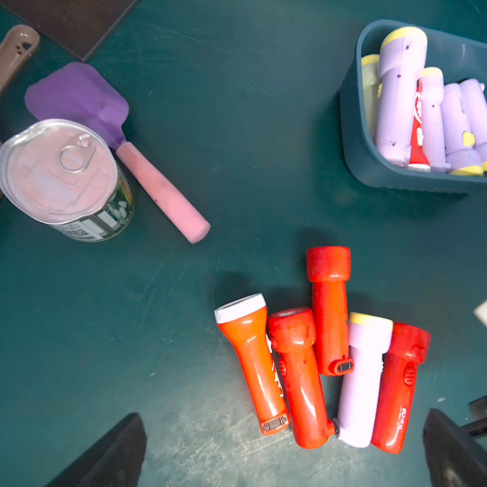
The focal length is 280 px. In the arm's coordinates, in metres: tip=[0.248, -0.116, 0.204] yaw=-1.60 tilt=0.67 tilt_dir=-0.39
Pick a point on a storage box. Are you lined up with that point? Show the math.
Storage box: at (365, 170)
Where the gripper would land if it went straight down: (234, 343)
Error right in the picture ≈ 0.140 m
Error up in the picture ≈ 0.168 m
Picture right, in the arm's axes = (cos(yaw), sin(yaw)) = (cos(-1.60), sin(-1.60)) = (-0.029, -1.000)
Picture up, in the arm's axes = (-sin(yaw), cos(yaw)) = (1.000, -0.029)
Move = error right · picture right + error up · picture up = 0.140 · (-0.029, -1.000) + 0.168 · (1.000, -0.029) = (0.164, -0.145) m
Goal = tip + move = (0.248, -0.116) + (0.164, -0.145) = (0.412, -0.261) m
Distance to move = √(0.164² + (-0.145)²) = 0.219 m
Lined up (within 0.02 m)? 0.219 ≥ 0.02, so no
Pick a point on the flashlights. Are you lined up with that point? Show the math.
Flashlights: at (330, 325)
Where the gripper would land if it went straight down: (234, 343)
Error right in the picture ≈ 0.092 m
Error up in the picture ≈ 0.013 m
Picture right, in the arm's axes = (cos(yaw), sin(yaw)) = (cos(-1.60), sin(-1.60)) = (-0.029, -1.000)
Picture up, in the arm's axes = (-sin(yaw), cos(yaw)) = (1.000, -0.029)
Move = error right · picture right + error up · picture up = 0.092 · (-0.029, -1.000) + 0.013 · (1.000, -0.029) = (0.010, -0.092) m
Goal = tip + move = (0.248, -0.116) + (0.010, -0.092) = (0.258, -0.208) m
Distance to move = √(0.010² + (-0.092)²) = 0.093 m
Lined up (within 0.02 m)? 0.093 ≥ 0.02, so no
